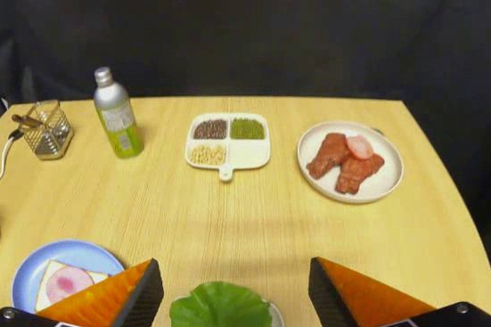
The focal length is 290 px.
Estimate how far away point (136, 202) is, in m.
0.463
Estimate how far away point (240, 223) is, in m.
0.426
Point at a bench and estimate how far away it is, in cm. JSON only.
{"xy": [211, 216], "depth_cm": 43.9}
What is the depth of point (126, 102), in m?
0.478
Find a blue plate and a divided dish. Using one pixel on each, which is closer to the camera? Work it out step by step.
Blue plate: at (77, 256), depth ≈ 35.6 cm
Divided dish: at (229, 141), depth ≈ 56.6 cm
Depths: 35.6 < 56.6
Closer: blue plate
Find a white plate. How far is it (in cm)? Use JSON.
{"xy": [350, 162], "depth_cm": 48.3}
